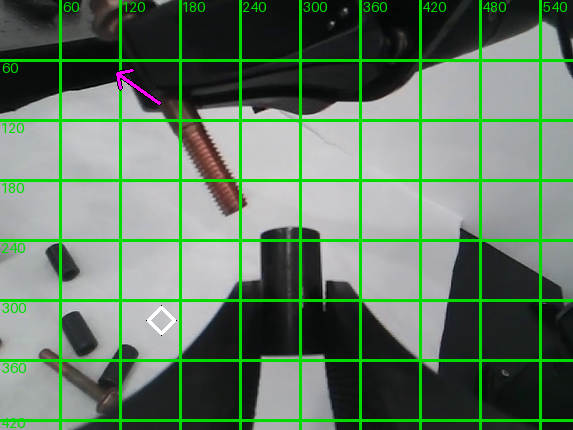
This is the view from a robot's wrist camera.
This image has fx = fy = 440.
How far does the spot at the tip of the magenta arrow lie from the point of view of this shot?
approximately 29.8 inches
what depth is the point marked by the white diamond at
approximately 16.5 inches
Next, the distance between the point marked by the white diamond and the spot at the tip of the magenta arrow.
approximately 19.7 inches
